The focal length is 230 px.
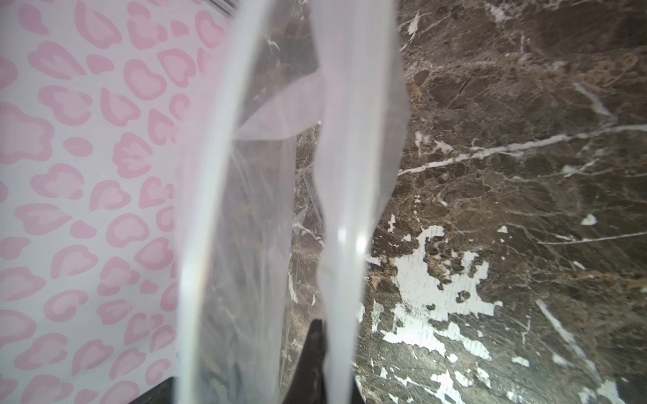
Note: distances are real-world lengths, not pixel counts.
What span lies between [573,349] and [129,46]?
75.2 cm

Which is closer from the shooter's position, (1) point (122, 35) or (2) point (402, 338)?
(2) point (402, 338)

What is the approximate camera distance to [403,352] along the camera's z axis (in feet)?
0.84

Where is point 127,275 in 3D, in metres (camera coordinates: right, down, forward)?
(-0.430, 0.151, 0.501)

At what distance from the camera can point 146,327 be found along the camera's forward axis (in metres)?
0.54

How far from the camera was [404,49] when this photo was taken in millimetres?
280

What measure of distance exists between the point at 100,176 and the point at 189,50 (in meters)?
0.32

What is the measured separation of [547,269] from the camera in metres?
0.18

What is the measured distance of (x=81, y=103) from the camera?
0.42 meters

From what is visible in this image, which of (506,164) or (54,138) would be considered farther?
(54,138)

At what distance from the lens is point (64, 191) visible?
1.367 feet

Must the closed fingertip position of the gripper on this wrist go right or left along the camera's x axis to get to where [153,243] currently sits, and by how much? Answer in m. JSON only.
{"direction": "left", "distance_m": 0.390}

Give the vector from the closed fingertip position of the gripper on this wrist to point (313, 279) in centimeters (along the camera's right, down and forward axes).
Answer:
(-1.1, 6.2, 25.6)

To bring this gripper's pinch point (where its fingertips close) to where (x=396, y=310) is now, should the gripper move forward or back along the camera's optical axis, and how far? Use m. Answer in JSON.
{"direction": "forward", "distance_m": 0.169}

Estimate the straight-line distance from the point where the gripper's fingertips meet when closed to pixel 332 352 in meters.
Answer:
0.02

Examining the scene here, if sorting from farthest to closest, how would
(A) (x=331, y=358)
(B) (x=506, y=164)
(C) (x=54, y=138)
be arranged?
(C) (x=54, y=138) → (B) (x=506, y=164) → (A) (x=331, y=358)

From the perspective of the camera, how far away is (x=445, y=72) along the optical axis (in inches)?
9.70

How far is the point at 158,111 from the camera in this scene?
1.647 feet

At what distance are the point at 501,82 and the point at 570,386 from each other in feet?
0.79

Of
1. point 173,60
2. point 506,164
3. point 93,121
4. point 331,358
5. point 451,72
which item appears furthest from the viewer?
point 173,60

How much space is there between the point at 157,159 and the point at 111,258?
8.56 inches

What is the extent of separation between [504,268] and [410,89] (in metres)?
0.20

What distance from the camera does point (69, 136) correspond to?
16.22 inches

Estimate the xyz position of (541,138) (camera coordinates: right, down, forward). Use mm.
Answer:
(187, -51, 193)

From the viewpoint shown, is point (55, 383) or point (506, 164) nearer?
point (506, 164)

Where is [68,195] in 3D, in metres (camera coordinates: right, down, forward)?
(-0.471, -0.012, 0.422)

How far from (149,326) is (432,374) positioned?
2.046ft
